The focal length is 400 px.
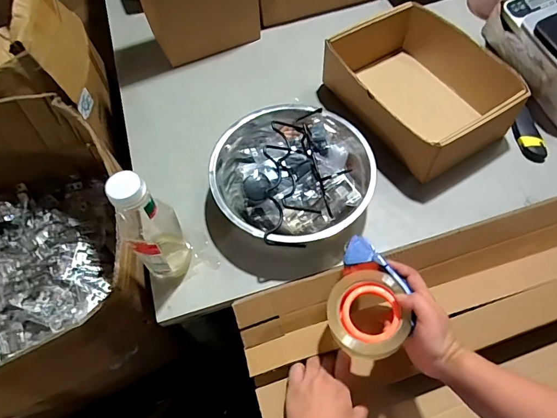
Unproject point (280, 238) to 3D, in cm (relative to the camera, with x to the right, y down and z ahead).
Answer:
(0.4, 4.2, 57.2)

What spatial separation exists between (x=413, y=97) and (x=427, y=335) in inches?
20.07

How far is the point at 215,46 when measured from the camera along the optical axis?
837 mm

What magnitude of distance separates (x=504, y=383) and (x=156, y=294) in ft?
1.49

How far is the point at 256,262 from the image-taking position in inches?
24.68

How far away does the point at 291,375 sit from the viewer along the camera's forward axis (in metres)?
0.53

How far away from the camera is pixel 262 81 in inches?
32.09

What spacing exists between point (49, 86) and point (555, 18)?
950 mm

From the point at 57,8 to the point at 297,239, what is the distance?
71.7 centimetres

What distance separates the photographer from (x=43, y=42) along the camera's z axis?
760 millimetres

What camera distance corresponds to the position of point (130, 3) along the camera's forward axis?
3.154 ft

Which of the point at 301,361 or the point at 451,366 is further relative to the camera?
the point at 301,361

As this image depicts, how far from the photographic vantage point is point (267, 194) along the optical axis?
58.5 cm

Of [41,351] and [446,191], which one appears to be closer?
[41,351]

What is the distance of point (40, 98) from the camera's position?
72.8 cm

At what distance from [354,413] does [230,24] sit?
0.73 metres

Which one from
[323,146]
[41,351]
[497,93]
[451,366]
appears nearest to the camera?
[451,366]

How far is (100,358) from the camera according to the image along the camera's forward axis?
64.0 cm

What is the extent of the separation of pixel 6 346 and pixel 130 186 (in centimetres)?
46.1

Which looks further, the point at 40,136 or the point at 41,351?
the point at 40,136

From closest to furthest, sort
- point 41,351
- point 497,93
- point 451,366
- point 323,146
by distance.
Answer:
point 451,366, point 41,351, point 323,146, point 497,93

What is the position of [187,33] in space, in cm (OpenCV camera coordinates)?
(-17.5, -34.1, 79.2)

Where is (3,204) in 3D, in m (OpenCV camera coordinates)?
(-0.570, -0.009, 0.863)
